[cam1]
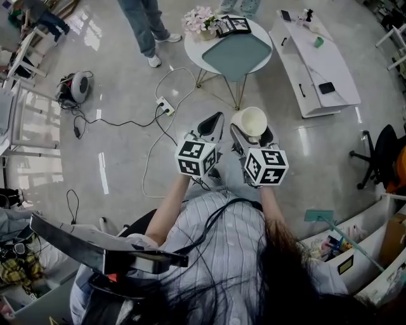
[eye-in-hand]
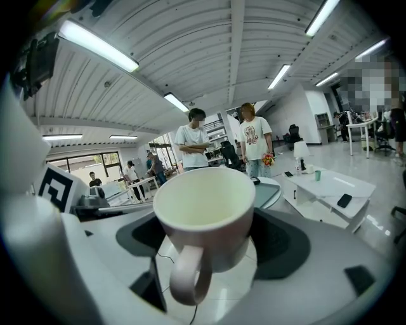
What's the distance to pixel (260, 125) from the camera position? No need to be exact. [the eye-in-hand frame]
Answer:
Somewhere near 1.3 m.
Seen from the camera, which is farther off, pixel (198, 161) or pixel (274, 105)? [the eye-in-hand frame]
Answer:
The farther one is pixel (274, 105).
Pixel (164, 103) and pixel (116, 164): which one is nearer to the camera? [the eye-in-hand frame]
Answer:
Going with pixel (164, 103).
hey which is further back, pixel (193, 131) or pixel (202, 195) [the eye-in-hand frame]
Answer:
I'd go with pixel (193, 131).
